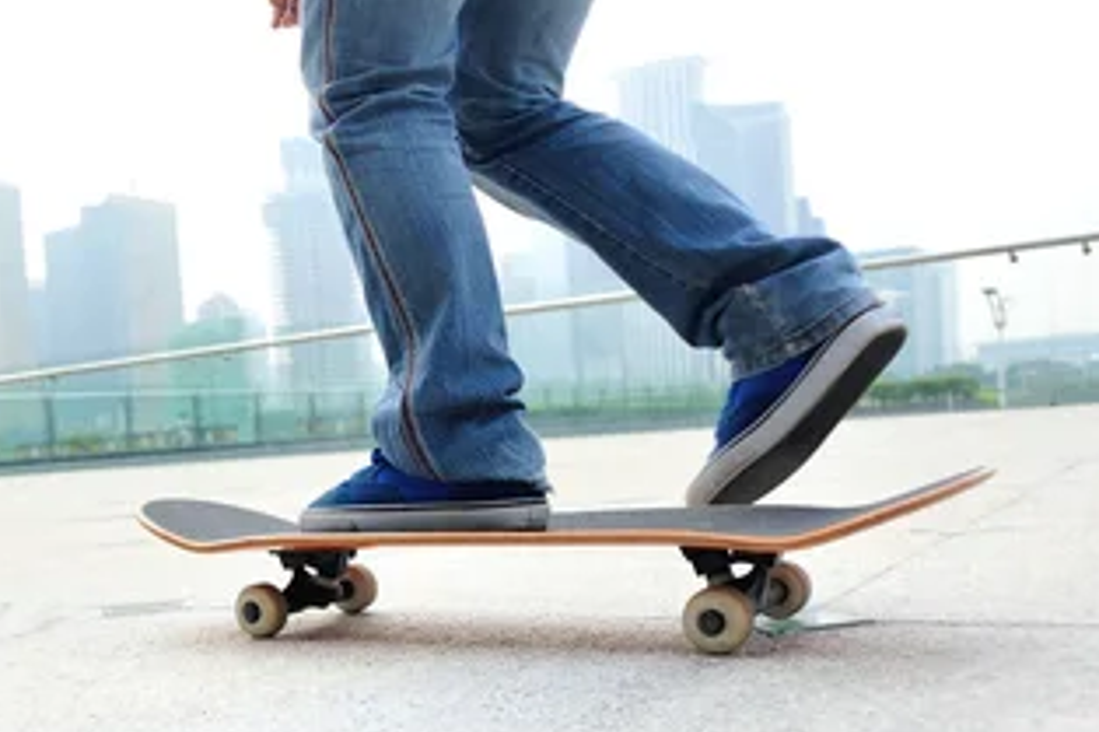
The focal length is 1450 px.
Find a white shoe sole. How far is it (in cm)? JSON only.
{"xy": [428, 516], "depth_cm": 148.3}
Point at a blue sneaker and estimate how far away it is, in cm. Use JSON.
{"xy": [421, 506], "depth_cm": 148.7}
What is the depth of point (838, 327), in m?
1.404
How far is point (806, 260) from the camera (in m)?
1.443
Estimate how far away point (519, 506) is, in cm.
146.2
